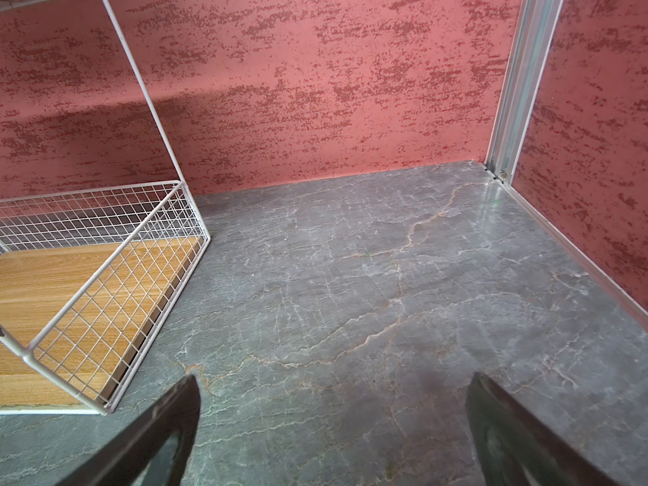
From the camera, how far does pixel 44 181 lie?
48.7 cm

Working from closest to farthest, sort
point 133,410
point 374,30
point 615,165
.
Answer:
point 133,410 < point 615,165 < point 374,30

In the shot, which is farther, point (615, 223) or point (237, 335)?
point (615, 223)

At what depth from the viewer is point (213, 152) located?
17.70 inches

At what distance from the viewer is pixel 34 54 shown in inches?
14.60

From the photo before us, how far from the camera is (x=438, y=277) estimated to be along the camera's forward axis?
0.265 m

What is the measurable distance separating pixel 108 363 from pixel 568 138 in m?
0.529

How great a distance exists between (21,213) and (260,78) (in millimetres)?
534

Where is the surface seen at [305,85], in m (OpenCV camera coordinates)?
(-0.026, -0.213, 0.389)

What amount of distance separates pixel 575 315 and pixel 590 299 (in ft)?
0.079

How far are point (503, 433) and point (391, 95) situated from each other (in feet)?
1.357

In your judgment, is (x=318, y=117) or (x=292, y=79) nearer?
(x=292, y=79)

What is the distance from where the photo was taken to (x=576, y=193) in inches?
12.79

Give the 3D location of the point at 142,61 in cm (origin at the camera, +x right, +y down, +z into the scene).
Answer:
(-24.8, -23.3, 37.3)

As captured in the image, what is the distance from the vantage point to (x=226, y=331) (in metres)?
0.252

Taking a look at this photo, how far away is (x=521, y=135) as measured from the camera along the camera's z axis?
0.404 meters

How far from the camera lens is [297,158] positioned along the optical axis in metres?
0.458

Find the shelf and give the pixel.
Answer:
(68,290)
